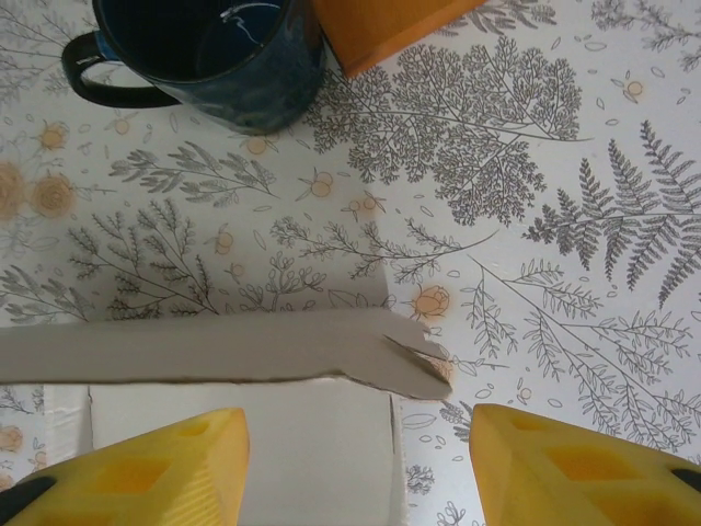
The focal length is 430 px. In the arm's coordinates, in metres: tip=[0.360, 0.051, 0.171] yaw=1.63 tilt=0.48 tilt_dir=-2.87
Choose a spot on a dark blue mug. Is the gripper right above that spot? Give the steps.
Dark blue mug: at (220, 56)
Spot straight below the gripper: (385, 332)
Offset right in the image ≈ -0.094 m
Offset up in the image ≈ 0.166 m
Image right, in the arm's axes = (cos(yaw), sin(yaw)) = (cos(1.63), sin(1.63)) = (-0.059, 0.998)
Image up, in the arm's axes = (-sin(yaw), cos(yaw)) = (-0.998, -0.059)
Move = offset right * image right + offset up * image up = -0.094 * (-0.059, 0.998) + 0.166 * (-0.998, -0.059) = (-0.160, -0.104) m
Target = tip + move = (0.360, 0.051) + (-0.160, -0.104) = (0.200, -0.053) m
Length of the move = sqrt((-0.160)^2 + (-0.104)^2) = 0.191 m
Lined up (within 0.02 m)? 0.191 >= 0.02, so no
